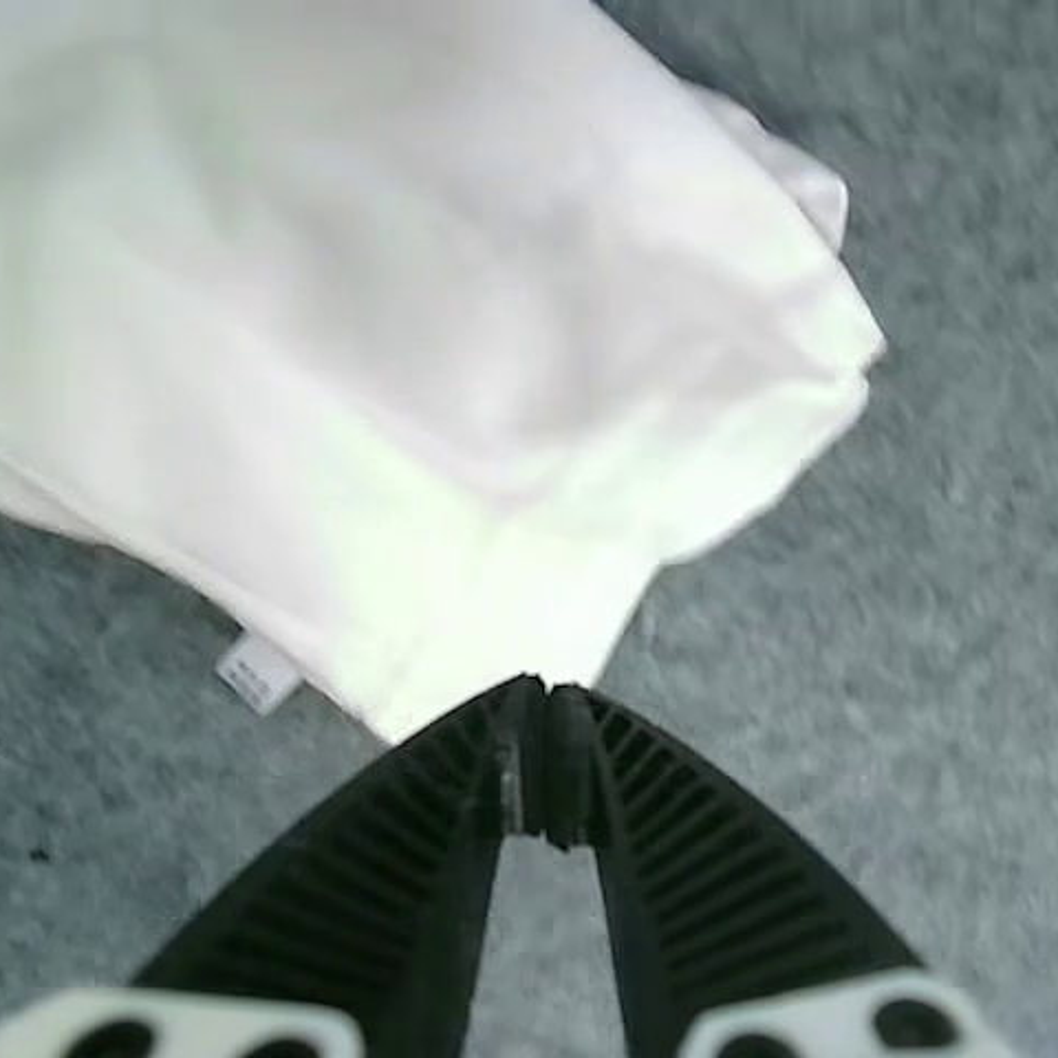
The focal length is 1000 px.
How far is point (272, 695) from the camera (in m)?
0.21
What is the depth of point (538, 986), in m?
0.23
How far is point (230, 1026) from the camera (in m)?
0.07
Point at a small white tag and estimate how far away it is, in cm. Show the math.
Pixel: (265, 677)
Edge pixels: (233, 646), (286, 699)
Size in pixels = √((286 − 233)² + (699 − 646)²) = 75 px
Actual size ≈ 1.6 cm
Distance from the camera = focal length × actual size / size in pixels = 1000 × 1.6 / 75 = 21.3 cm
